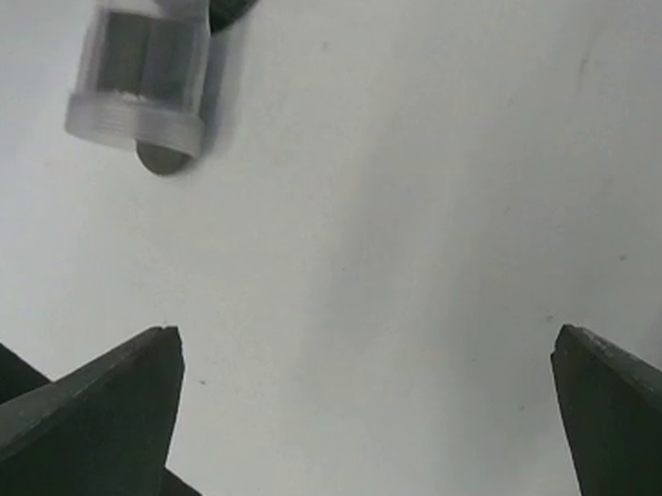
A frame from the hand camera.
<question>Give the depth of the spot at pixel x=429, y=252 relative to the camera. In mm, please.</question>
<answer>I'd say 267 mm.</answer>
<question>Give the depth of the spot at pixel x=614, y=268 relative to the camera. In mm, please.</question>
<answer>I'd say 233 mm.</answer>
<question>Give the depth of the spot at pixel x=231, y=360 relative to the camera. In mm, please.</question>
<answer>I'd say 306 mm.</answer>
<question>Give the depth of the spot at pixel x=576, y=35 relative to the camera. In mm, please.</question>
<answer>I'd say 250 mm.</answer>
<question>Give the depth of the spot at pixel x=328, y=133 relative to the camera. In mm, please.</question>
<answer>I'd say 296 mm.</answer>
<question>Give the depth of the spot at pixel x=87, y=466 relative to the camera. In mm, please.</question>
<answer>I'd say 104 mm.</answer>
<question>Could you check if the spot at pixel x=155, y=27 is closer to the camera than 120 mm?</question>
<answer>nope</answer>
<question>Tell me how far it is between the spot at pixel x=155, y=27 and the spot at pixel x=429, y=252. In mm, please.</question>
<answer>~150 mm</answer>
